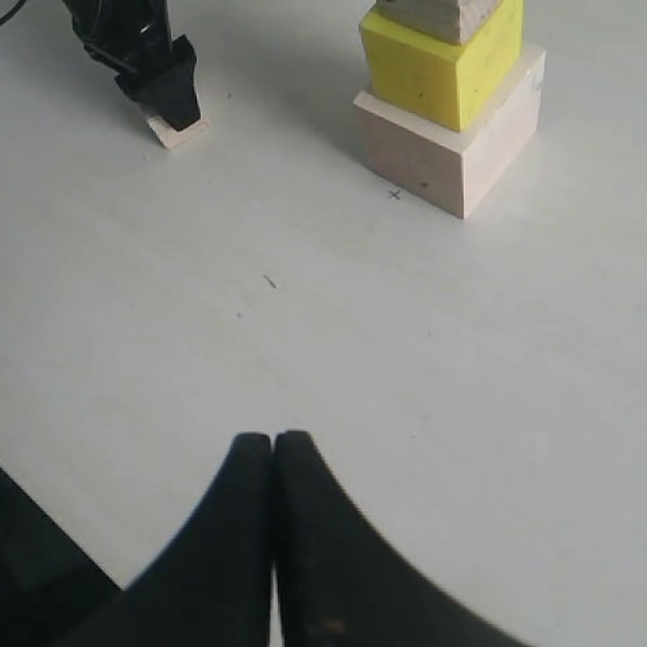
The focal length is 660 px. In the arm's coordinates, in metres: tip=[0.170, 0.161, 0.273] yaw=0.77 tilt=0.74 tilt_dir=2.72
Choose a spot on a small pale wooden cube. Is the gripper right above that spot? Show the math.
Small pale wooden cube: at (450, 167)
Going straight down, the gripper lands at: (417, 514)
Gap right in the picture ≈ 0.035 m
Gap up in the picture ≈ 0.197 m
Picture right, in the arm's axes = (cos(yaw), sin(yaw)) = (cos(0.77), sin(0.77)) = (0.718, 0.696)
Picture up, in the arm's axes = (-sin(yaw), cos(yaw)) = (-0.696, 0.718)
Move = gap right × picture right + gap up × picture up = 0.035 × (0.718, 0.696) + 0.197 × (-0.696, 0.718) = (-0.112, 0.166) m
Target = tip + move = (0.170, 0.161) + (-0.112, 0.166) = (0.058, 0.327) m
Length of the move = √((-0.112)² + 0.166²) = 0.200 m
Lined up (within 0.02 m)? 0.200 ≥ 0.02, so no
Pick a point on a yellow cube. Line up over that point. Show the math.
Yellow cube: at (442, 81)
Going straight down, the gripper lands at: (417, 514)
Gap right in the picture ≈ 0.034 m
Gap up in the picture ≈ 0.215 m
Picture right, in the arm's axes = (cos(yaw), sin(yaw)) = (cos(0.77), sin(0.77)) = (0.718, 0.696)
Picture up, in the arm's axes = (-sin(yaw), cos(yaw)) = (-0.696, 0.718)
Move = gap right × picture right + gap up × picture up = 0.034 × (0.718, 0.696) + 0.215 × (-0.696, 0.718) = (-0.125, 0.178) m
Target = tip + move = (0.170, 0.161) + (-0.125, 0.178) = (0.045, 0.339) m
Length of the move = √((-0.125)² + 0.178²) = 0.218 m
Lined up before moving (within 0.02 m)? 0.218 ≥ 0.02, so no
